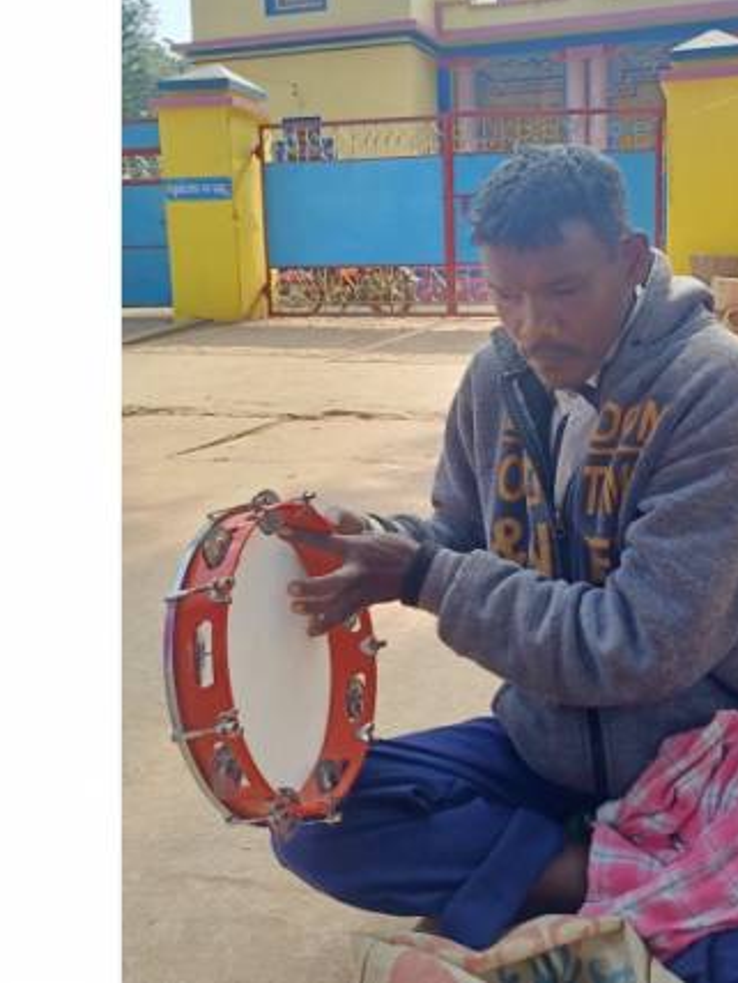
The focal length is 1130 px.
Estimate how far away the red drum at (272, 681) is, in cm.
117.5
